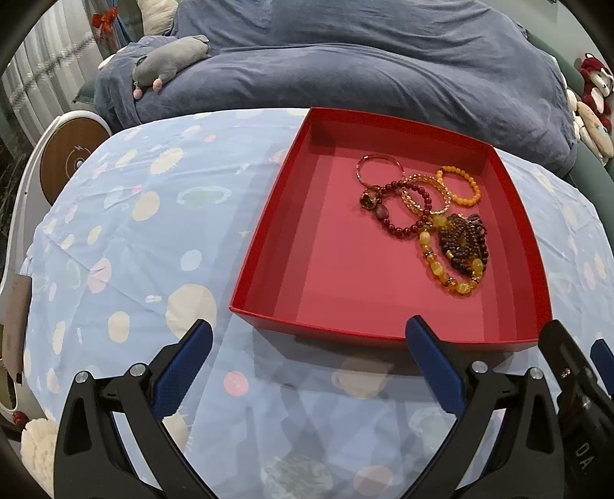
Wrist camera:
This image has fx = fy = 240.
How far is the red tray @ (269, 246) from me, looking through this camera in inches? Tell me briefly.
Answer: The camera is 7.0 in from the red tray @ (269, 246).
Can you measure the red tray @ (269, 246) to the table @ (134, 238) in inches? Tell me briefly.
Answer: It's about 7.0 in.
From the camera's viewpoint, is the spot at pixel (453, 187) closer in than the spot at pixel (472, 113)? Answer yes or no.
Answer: Yes
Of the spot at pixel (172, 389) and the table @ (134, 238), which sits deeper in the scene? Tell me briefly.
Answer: The more distant is the table @ (134, 238).
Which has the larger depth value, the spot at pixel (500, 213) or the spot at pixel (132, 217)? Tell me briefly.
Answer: The spot at pixel (132, 217) sits farther back.
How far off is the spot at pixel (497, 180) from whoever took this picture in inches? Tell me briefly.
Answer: I'd say 8.0 in.
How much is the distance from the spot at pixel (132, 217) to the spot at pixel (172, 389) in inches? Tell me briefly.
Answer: Estimated: 10.5 in.
